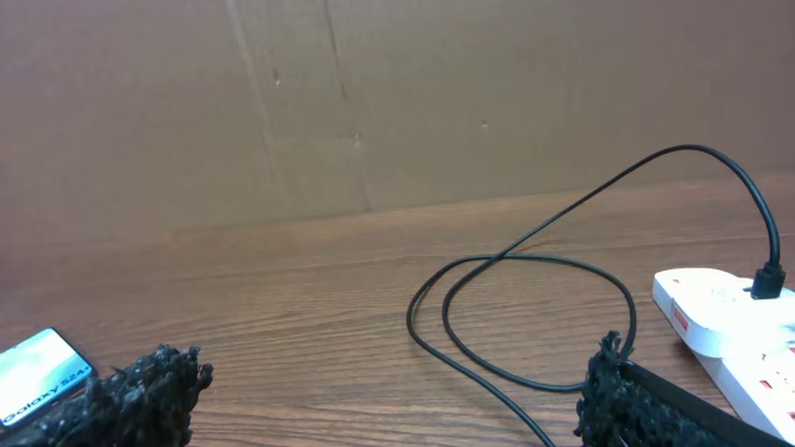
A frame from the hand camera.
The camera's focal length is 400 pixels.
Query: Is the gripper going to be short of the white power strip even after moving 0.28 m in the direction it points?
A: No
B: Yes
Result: A: No
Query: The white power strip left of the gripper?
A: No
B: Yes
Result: A: No
